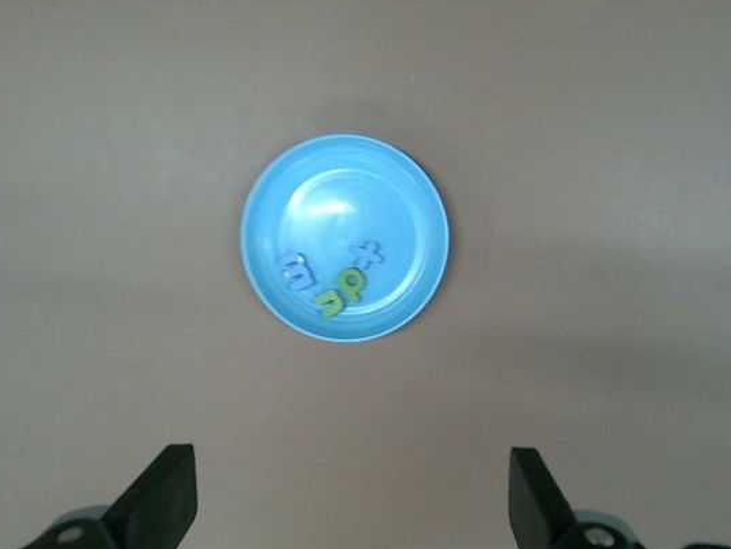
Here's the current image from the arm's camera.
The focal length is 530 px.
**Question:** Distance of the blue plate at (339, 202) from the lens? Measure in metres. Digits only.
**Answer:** 0.53

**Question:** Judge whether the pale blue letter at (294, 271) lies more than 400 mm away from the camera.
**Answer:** Yes

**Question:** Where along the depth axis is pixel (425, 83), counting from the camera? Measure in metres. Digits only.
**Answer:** 0.51

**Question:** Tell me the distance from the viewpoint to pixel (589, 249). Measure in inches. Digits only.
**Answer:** 20

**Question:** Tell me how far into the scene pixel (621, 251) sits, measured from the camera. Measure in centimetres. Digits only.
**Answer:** 51

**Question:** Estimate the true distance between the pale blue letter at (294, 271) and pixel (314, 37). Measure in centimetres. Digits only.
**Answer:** 23

